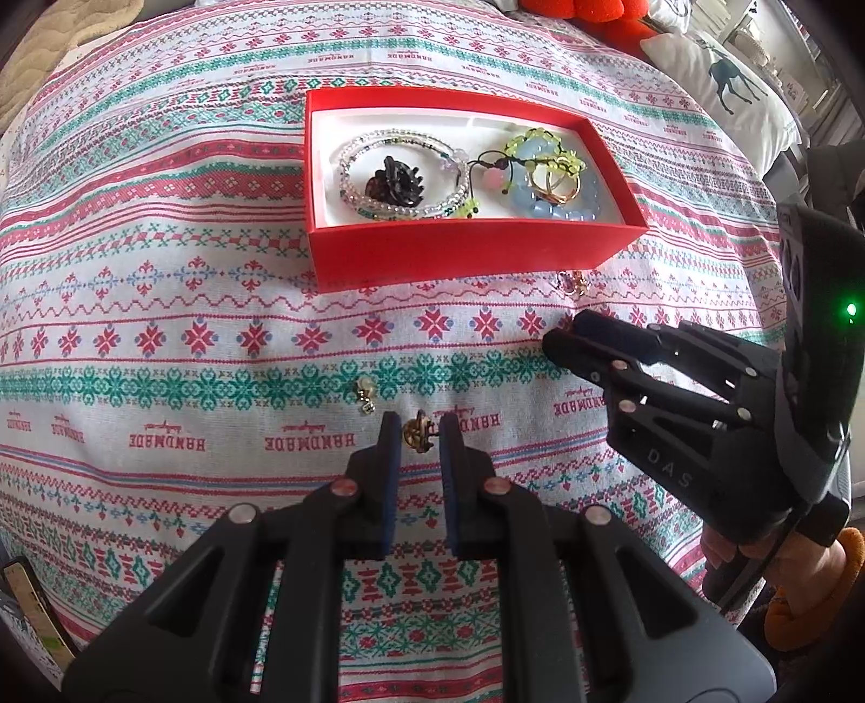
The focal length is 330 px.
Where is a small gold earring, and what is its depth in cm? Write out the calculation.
Pixel: (417, 432)
Edge pixels: (408, 420), (432, 446)
Size in pixels = sqrt((432 - 408)^2 + (446 - 420)^2) = 35 px
True size ≈ 1.6 cm
Depth = focal length * true size / size in pixels = 330 * 1.6 / 35 = 15.1 cm
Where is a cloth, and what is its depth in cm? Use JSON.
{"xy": [161, 336], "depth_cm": 12.5}
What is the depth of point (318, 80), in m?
0.185
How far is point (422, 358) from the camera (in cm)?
15.6
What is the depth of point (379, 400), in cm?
14.8
